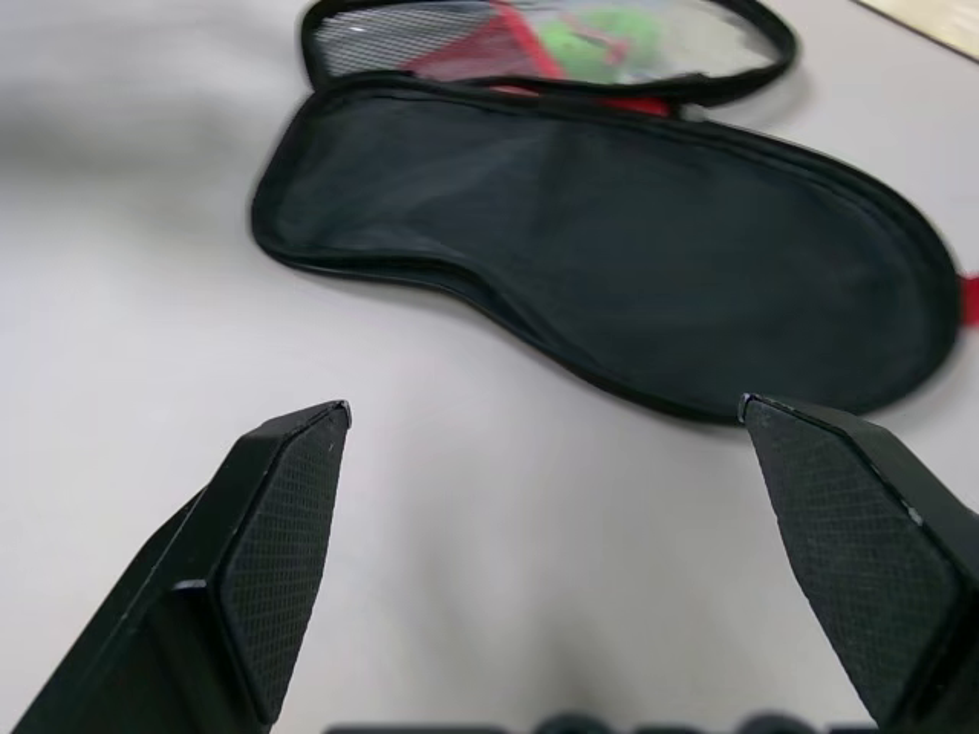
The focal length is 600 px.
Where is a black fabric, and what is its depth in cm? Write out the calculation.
Pixel: (569, 230)
Edge pixels: (277, 152), (953, 340)
Size in the image = √((953 - 277)² + (340 - 152)²) = 702 px
Actual size ≈ 28.6 cm
Depth = focal length · actual size / size in the image = 600 · 28.6 / 702 = 24.4 cm
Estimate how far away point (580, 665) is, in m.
0.146
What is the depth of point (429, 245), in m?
0.229
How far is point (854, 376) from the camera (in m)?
0.208
